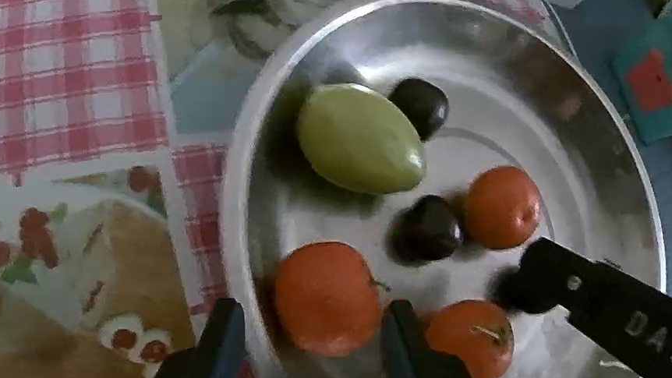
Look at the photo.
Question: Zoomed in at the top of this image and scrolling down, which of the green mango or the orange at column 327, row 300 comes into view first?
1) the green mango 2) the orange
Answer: 1) the green mango

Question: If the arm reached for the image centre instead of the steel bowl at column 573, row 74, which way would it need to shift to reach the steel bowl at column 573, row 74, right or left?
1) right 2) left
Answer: 1) right

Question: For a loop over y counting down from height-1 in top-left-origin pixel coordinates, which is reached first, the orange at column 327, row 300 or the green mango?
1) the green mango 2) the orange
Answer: 2) the orange

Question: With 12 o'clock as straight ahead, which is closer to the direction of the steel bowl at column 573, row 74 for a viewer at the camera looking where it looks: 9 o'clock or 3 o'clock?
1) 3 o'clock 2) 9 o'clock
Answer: 1) 3 o'clock

